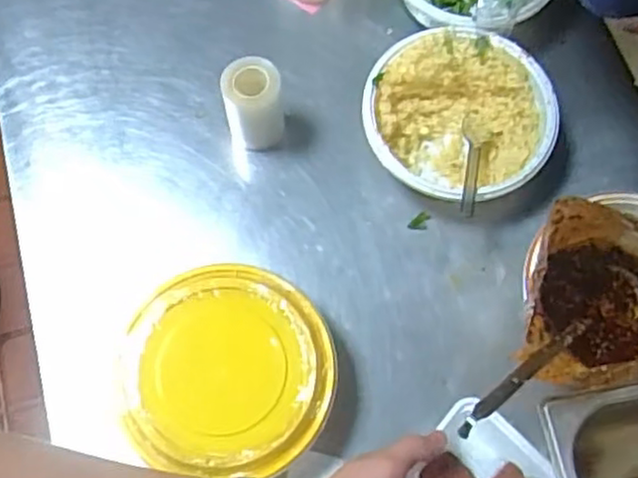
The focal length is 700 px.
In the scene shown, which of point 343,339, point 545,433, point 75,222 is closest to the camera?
point 545,433

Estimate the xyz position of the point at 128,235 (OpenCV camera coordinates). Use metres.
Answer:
(-0.180, -0.003, 0.666)

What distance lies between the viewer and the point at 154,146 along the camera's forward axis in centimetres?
67.4

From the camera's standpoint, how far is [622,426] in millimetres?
565

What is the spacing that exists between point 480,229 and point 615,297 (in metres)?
0.134

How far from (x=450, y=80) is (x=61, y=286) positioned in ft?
1.368

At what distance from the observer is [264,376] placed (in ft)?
1.730

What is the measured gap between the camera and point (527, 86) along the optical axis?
644 millimetres

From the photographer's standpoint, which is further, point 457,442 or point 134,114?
point 134,114

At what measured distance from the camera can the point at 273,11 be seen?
73.7 centimetres

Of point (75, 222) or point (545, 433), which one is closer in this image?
point (545, 433)

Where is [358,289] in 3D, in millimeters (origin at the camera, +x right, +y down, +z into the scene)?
(35, 45, 629)

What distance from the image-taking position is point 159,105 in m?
0.691

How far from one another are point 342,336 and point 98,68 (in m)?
0.364

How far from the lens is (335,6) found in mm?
748

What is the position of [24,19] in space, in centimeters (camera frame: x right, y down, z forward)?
(-30.3, -22.6, 72.7)

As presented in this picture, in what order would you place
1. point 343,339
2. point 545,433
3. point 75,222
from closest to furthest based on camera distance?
point 545,433 < point 343,339 < point 75,222

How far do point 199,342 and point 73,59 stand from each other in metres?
0.344

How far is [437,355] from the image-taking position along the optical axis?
60.8 cm

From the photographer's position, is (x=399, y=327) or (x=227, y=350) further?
(x=399, y=327)

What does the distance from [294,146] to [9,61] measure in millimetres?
298

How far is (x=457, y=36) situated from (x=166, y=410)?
0.421 metres

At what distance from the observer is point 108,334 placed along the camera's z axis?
2.149ft
